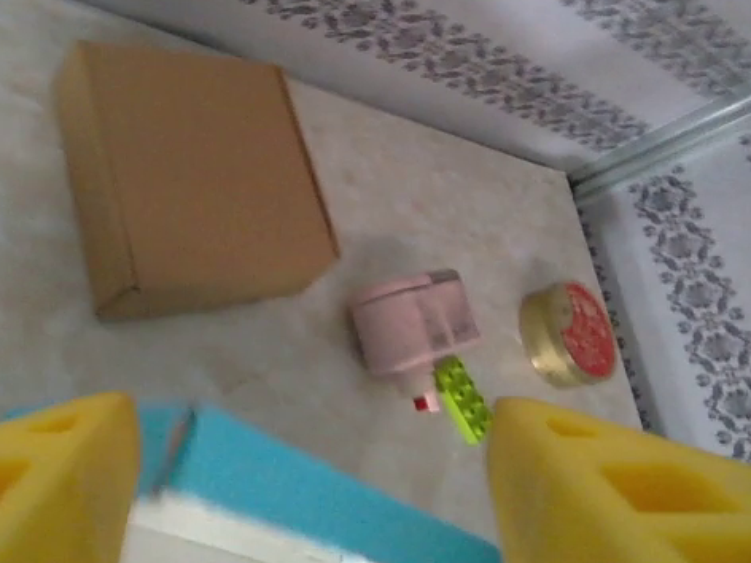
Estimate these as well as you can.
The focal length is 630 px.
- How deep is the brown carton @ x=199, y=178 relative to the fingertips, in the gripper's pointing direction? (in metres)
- Roughly 0.271 m.
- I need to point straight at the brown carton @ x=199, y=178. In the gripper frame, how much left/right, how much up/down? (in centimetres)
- 6.7 cm left, 8.2 cm down.
